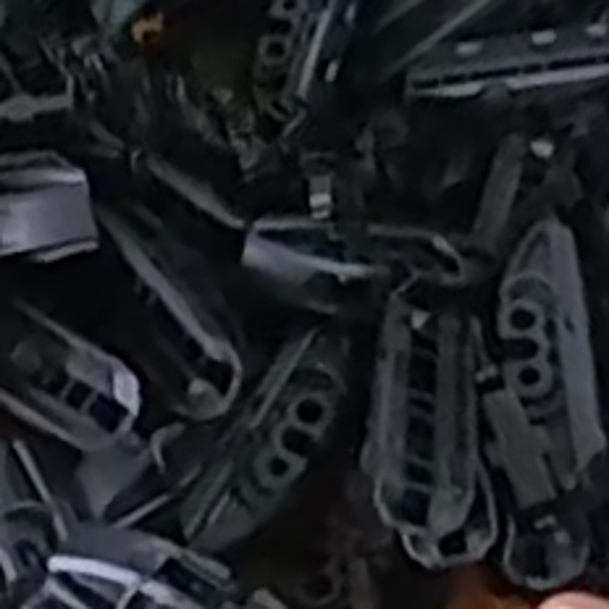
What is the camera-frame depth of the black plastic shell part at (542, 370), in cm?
37.3
